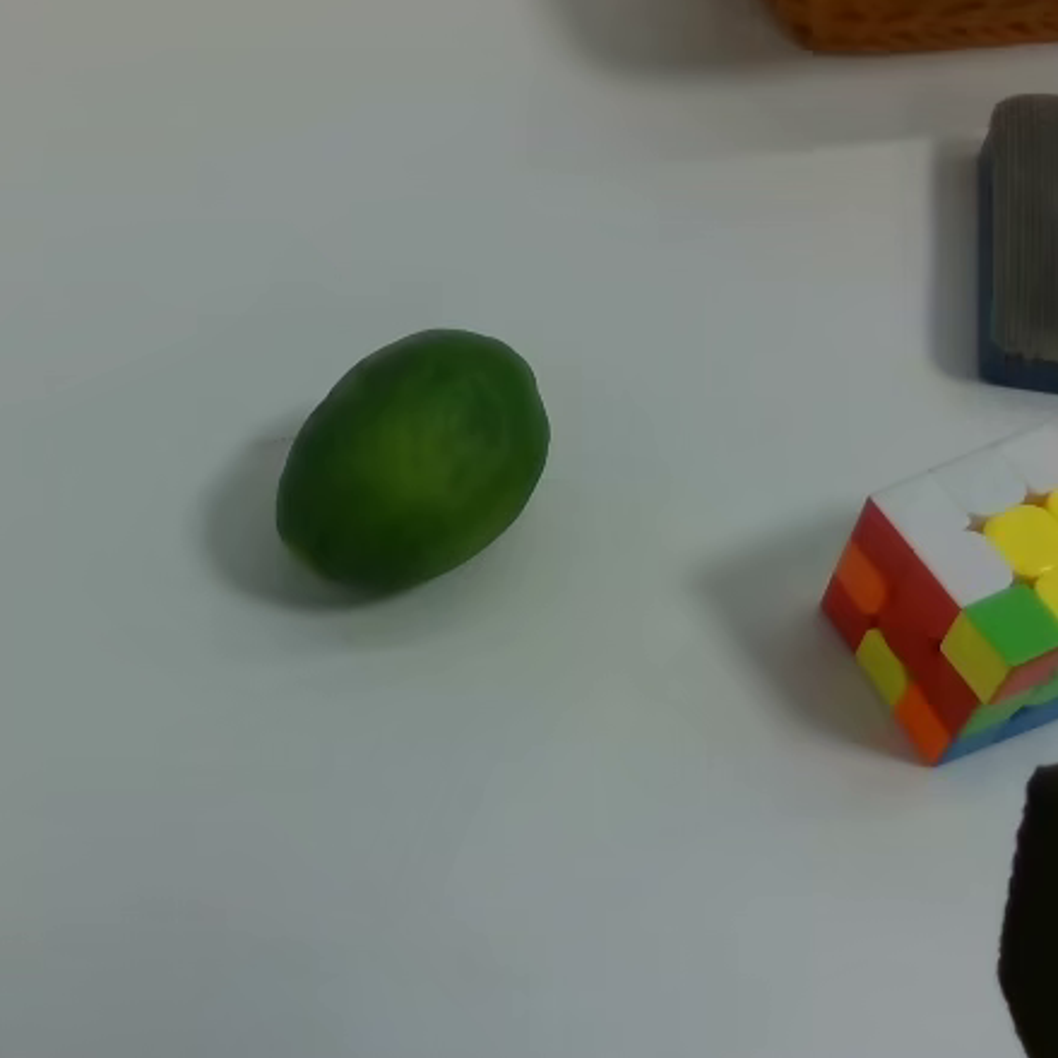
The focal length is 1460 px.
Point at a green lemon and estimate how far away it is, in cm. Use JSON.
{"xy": [417, 455], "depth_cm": 31.9}
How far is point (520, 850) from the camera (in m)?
0.320
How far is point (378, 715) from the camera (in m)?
0.340
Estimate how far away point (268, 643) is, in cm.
35.0
